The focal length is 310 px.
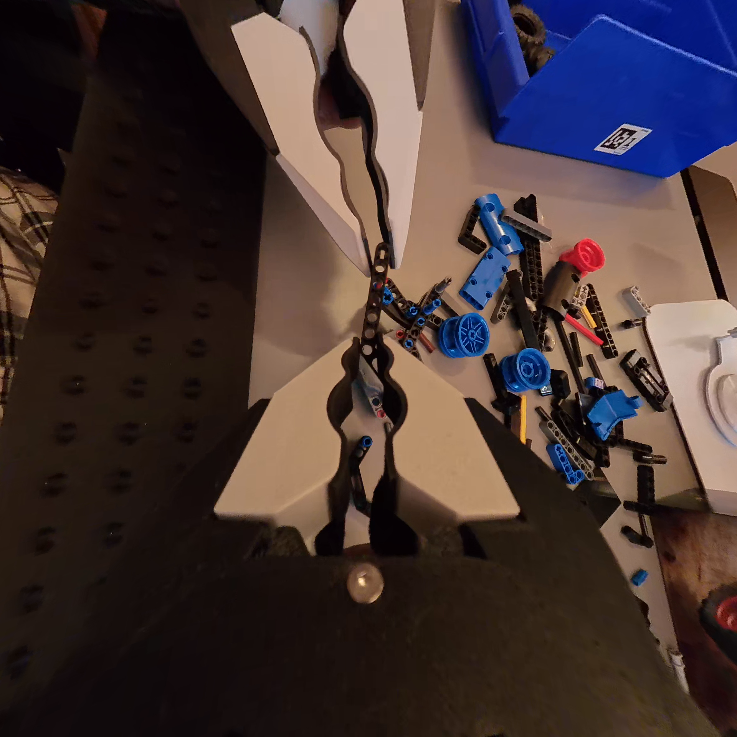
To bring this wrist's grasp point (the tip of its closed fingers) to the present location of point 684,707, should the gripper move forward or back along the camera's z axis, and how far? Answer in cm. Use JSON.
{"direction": "back", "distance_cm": 11.1}

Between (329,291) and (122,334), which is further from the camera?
(329,291)

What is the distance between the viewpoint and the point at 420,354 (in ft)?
0.732

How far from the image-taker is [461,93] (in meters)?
0.302

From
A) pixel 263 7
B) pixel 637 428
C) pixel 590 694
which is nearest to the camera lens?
pixel 590 694

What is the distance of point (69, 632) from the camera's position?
123 millimetres

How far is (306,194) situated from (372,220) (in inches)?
4.33

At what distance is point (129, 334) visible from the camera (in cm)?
15.3

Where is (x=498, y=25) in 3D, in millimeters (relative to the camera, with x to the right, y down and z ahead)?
(110, -290, 261)

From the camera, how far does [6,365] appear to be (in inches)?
6.04

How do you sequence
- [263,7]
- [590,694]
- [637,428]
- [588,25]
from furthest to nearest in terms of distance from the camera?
[637,428] > [588,25] > [263,7] > [590,694]

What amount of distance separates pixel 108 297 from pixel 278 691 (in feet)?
0.598

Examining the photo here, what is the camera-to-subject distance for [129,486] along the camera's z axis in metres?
0.139

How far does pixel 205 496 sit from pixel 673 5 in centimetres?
67.1

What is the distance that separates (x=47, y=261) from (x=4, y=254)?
0.040 meters

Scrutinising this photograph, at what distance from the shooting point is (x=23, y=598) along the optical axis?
0.121 m

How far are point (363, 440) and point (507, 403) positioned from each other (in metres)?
0.112

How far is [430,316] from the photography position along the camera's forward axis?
0.690ft

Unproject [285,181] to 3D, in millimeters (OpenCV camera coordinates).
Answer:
(-60, -134, 221)

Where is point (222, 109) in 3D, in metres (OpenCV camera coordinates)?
(-0.093, -0.165, 0.197)

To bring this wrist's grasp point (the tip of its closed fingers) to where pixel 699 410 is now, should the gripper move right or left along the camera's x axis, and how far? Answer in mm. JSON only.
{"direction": "right", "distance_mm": 317}

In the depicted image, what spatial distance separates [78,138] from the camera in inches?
6.61

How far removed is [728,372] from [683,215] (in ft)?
0.652

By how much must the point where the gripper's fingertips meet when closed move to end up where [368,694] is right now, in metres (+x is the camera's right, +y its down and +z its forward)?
(0.000, 0.056, -0.113)

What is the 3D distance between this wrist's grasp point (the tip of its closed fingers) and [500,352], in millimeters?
140

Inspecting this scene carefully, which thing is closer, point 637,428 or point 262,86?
point 262,86
